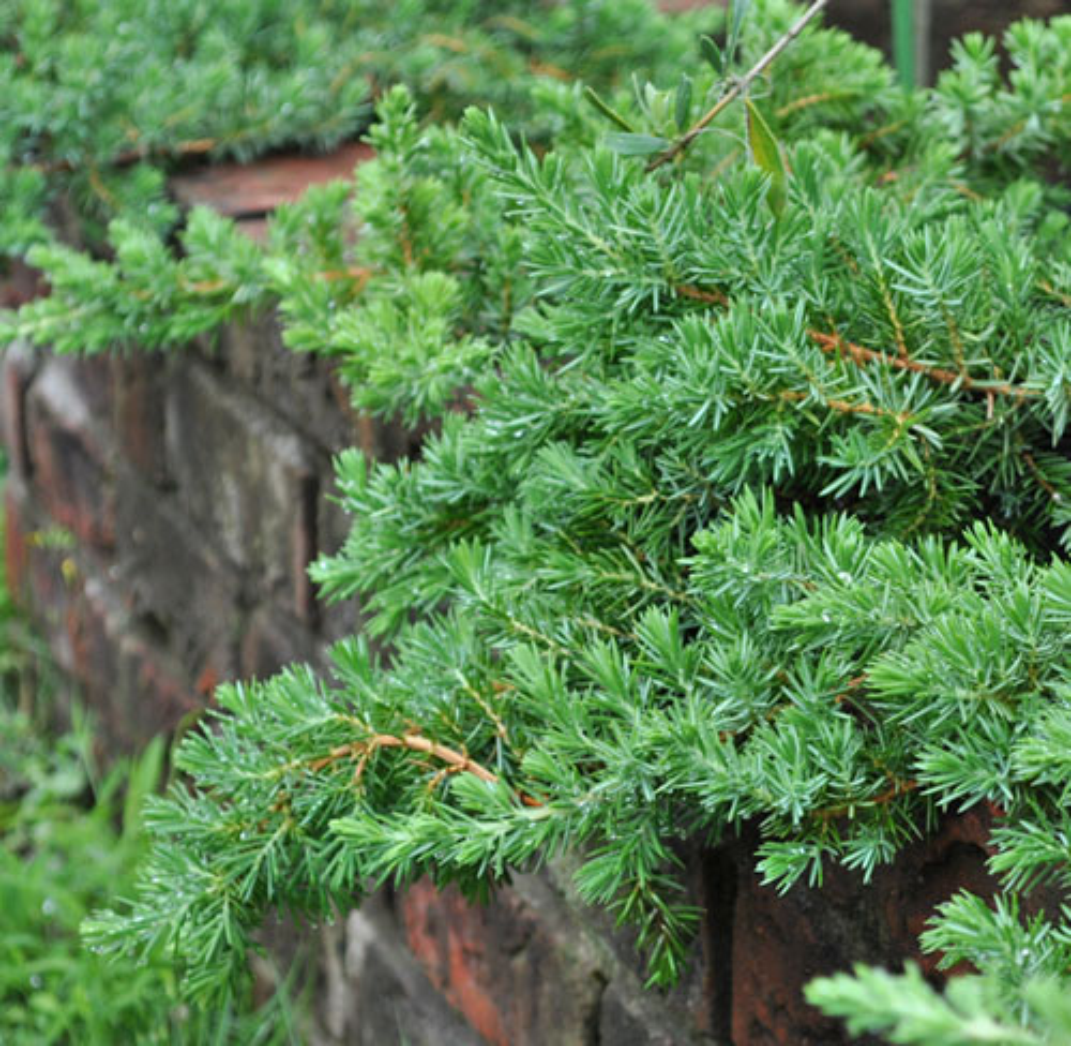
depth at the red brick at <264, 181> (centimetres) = 145.8
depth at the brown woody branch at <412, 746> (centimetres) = 90.9
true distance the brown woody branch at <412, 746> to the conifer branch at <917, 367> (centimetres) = 25.0
